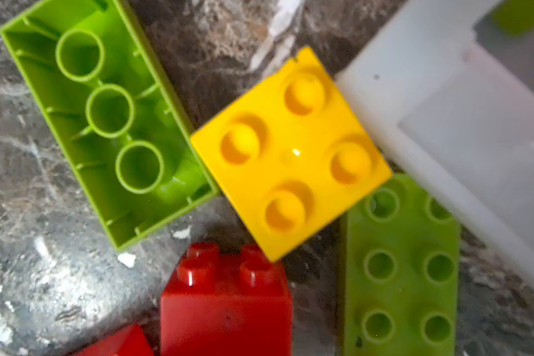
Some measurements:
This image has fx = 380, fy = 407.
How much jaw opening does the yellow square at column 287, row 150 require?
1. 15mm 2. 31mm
2.
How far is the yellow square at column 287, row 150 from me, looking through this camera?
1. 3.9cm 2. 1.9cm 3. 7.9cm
3.
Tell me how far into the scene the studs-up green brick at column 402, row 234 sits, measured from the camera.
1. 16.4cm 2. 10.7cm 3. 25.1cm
2.
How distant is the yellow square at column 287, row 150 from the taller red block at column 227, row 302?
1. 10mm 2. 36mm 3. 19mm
2.
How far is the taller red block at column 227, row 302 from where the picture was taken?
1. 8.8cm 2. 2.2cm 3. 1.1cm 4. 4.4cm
1.
